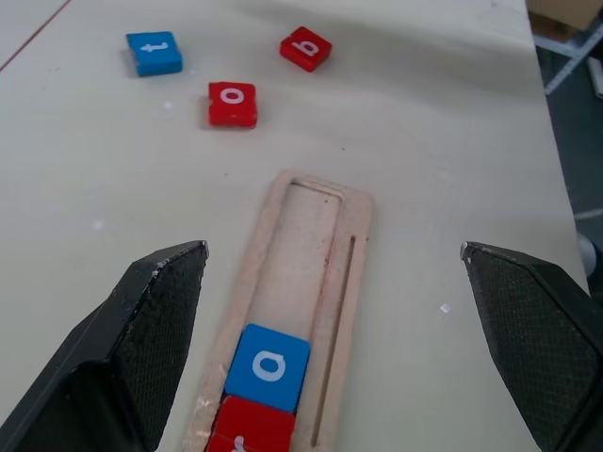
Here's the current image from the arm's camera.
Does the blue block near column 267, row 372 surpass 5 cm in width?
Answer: no
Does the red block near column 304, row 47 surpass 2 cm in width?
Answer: yes
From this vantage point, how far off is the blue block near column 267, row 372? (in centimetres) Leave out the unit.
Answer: 16.0
